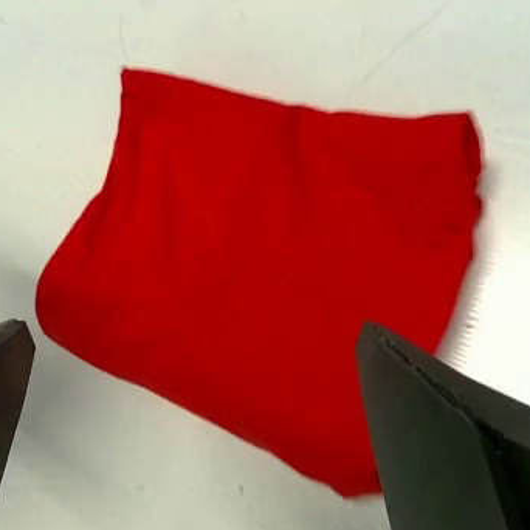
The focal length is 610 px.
Which direction, left or right, aligns the end effector with the wrinkled red fabric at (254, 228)?

Right.

